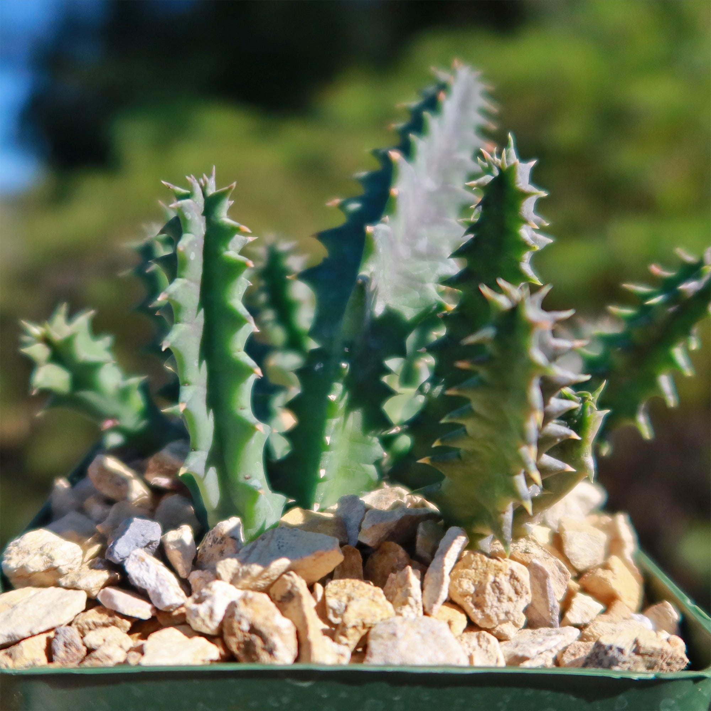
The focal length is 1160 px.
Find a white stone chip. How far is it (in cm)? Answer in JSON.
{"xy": [413, 643], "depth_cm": 14.8}
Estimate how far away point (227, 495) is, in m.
0.166
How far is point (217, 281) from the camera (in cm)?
15.7
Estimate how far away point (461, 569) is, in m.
0.160
